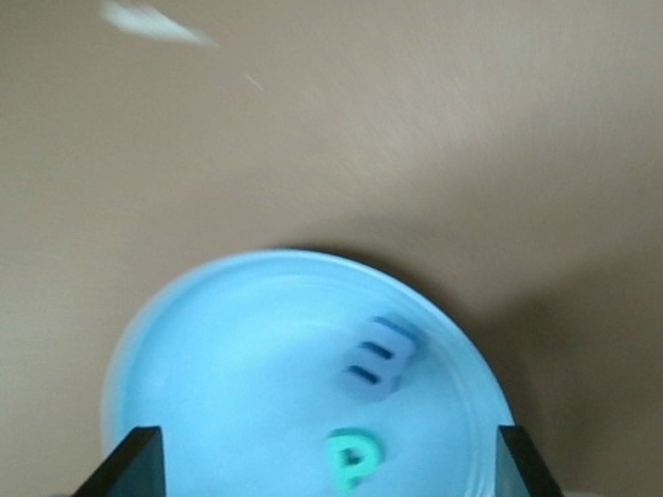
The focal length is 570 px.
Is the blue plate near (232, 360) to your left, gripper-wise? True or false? True
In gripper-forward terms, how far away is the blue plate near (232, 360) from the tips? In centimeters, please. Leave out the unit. 11.0
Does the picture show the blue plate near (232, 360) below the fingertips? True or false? False
